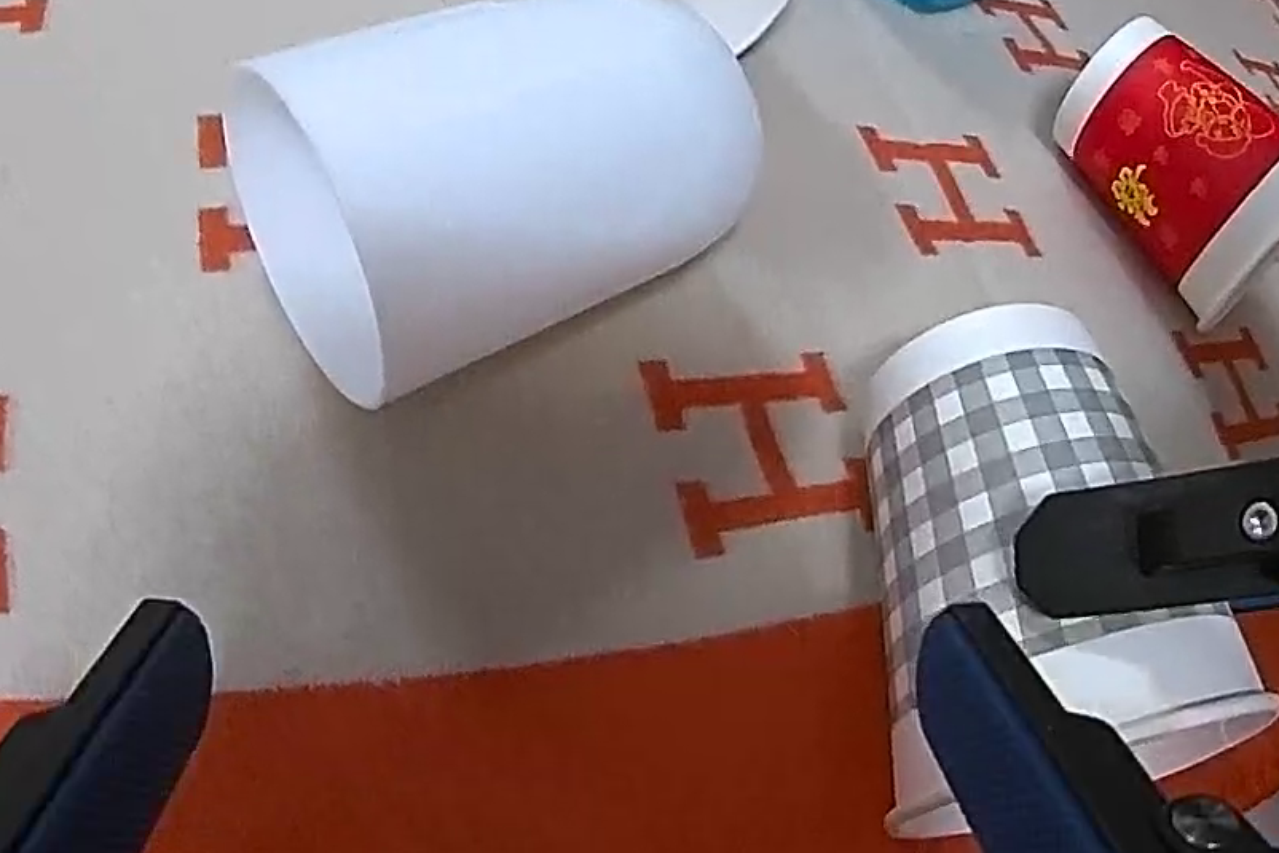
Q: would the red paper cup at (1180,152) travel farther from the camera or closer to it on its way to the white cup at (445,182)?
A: closer
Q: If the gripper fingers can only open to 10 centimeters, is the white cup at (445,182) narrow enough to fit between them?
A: Yes.
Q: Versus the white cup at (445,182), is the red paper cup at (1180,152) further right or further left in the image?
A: right
